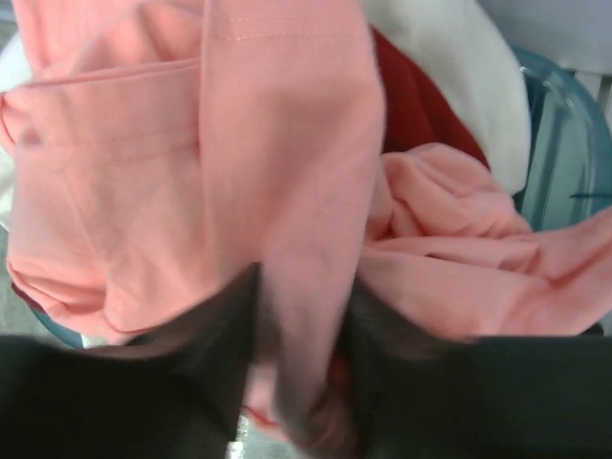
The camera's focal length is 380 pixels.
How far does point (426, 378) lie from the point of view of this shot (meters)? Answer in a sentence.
From the viewpoint of this photo, point (426, 378) is 0.044 meters away.

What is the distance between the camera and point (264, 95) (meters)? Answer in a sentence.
Along the camera's viewing axis, point (264, 95) is 0.122 meters out.

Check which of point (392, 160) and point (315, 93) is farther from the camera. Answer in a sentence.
Comparing point (392, 160) with point (315, 93), the object at greater depth is point (392, 160).

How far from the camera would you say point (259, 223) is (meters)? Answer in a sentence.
The picture puts point (259, 223) at a depth of 0.129 meters.

